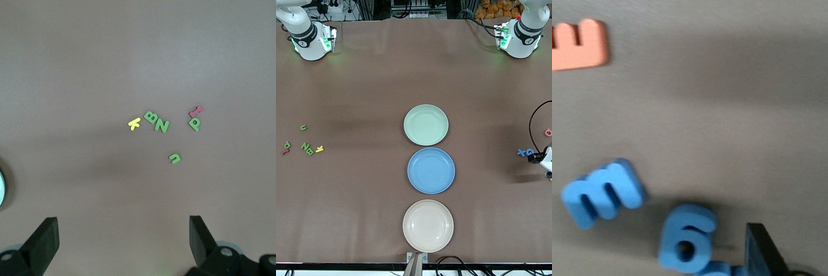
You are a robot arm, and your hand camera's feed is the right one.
How wide must the gripper open to fit around the m-shaped letter at (601, 191) in cm? Just the number. Answer: 2.5
Looking at this picture, how long is the m-shaped letter at (601, 191) in cm? Just the number. Answer: 3.8
camera to the m-shaped letter at (601, 191) distance pls
(Unit: cm) Just the number. Answer: 15.9
